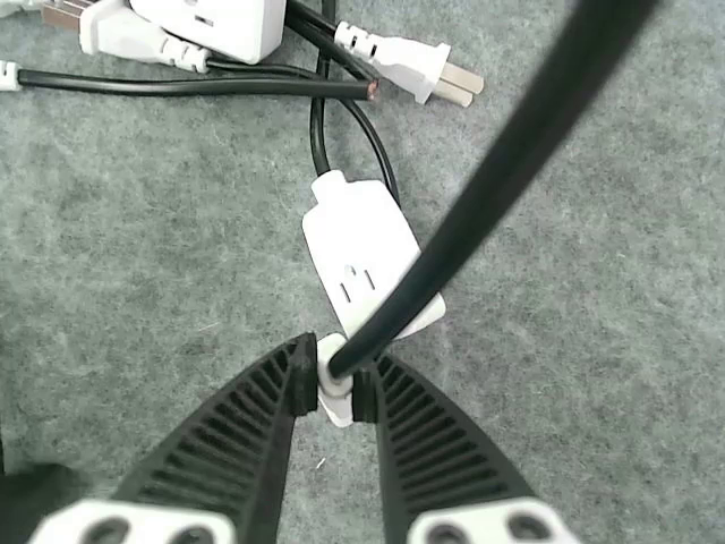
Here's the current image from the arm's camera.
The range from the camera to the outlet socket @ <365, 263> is 15.9 cm.
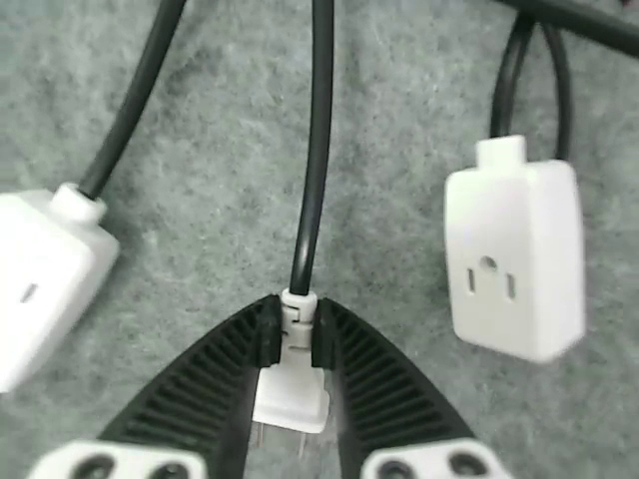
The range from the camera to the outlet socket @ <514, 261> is 12.1 cm.
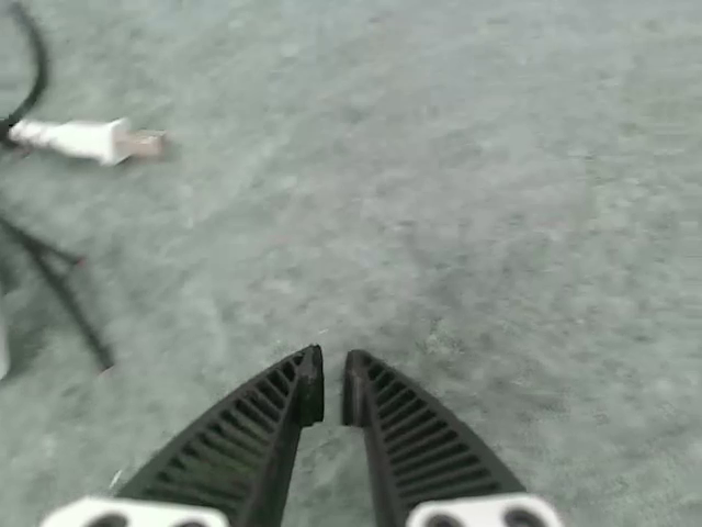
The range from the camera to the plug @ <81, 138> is 19.7 cm.
